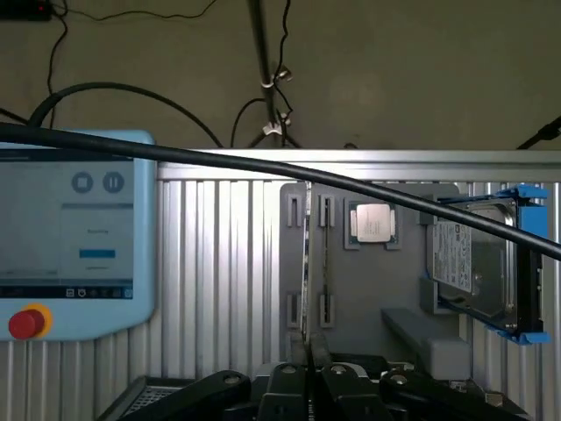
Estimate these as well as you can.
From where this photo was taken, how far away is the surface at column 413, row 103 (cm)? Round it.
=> 125 cm.
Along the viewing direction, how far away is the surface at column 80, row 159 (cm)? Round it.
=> 37 cm.
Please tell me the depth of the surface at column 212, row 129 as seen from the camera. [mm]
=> 1243 mm.
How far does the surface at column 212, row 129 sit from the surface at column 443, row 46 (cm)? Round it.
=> 90 cm.
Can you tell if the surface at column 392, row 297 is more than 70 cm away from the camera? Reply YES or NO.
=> NO.
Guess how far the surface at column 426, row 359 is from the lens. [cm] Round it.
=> 27 cm.
